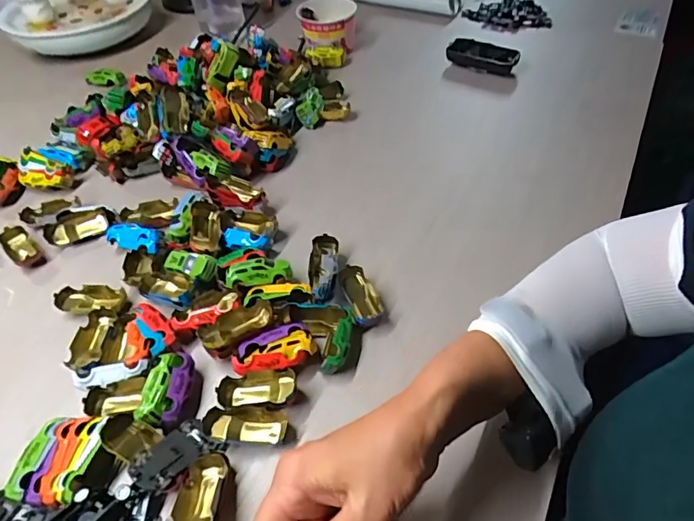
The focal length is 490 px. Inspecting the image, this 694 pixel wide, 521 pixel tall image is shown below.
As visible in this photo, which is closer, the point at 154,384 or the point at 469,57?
the point at 154,384

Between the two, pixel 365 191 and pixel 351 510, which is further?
pixel 365 191

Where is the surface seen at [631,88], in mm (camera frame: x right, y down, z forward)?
(423, -256, 699)

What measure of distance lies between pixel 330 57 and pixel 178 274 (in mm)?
443

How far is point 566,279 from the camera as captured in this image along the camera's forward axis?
364mm

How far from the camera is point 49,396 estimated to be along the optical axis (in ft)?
1.465

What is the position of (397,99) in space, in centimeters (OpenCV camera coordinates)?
(7.7, -24.4, 74.0)

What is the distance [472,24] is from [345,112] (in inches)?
10.46

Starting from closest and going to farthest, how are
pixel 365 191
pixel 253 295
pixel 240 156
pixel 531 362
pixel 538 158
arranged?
pixel 531 362
pixel 253 295
pixel 240 156
pixel 365 191
pixel 538 158

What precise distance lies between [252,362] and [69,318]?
0.205 meters

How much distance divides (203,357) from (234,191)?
0.216m

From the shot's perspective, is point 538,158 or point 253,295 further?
point 538,158

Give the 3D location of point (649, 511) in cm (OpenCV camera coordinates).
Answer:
(13.5, 11.2, 20.8)

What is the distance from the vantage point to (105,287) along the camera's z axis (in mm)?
517

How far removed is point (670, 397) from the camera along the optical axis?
0.236 metres

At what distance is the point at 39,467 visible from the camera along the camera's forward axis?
37.9 centimetres

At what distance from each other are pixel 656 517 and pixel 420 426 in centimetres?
11.9

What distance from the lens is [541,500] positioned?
344 millimetres

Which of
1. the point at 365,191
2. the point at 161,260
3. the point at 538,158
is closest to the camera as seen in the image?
the point at 161,260

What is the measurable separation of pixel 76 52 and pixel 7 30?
0.138m

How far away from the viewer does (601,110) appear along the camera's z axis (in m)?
0.697

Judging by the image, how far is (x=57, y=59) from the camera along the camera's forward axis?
2.795ft

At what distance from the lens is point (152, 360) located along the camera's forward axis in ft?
1.451
